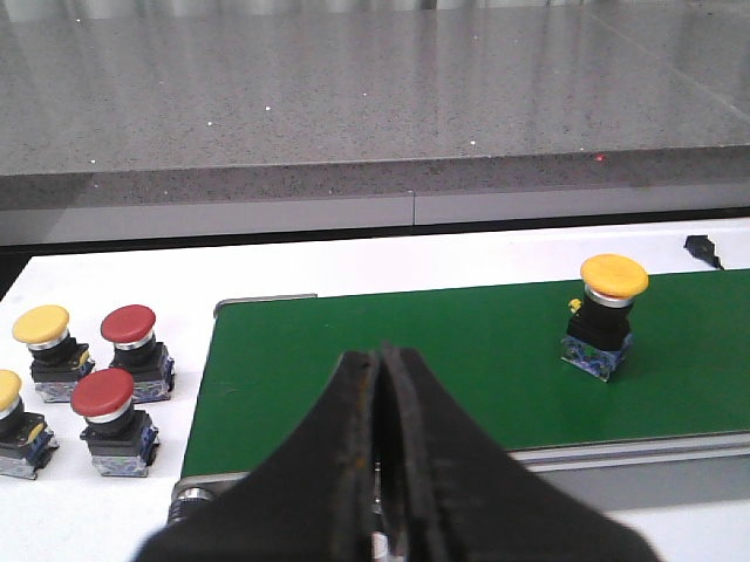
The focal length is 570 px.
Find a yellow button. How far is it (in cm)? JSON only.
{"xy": [615, 275], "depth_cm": 34.6}
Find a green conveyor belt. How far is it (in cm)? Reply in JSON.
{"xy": [488, 340], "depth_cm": 40.5}
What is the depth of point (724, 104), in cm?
67.8
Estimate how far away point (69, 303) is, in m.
0.56
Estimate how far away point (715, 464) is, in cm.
35.3
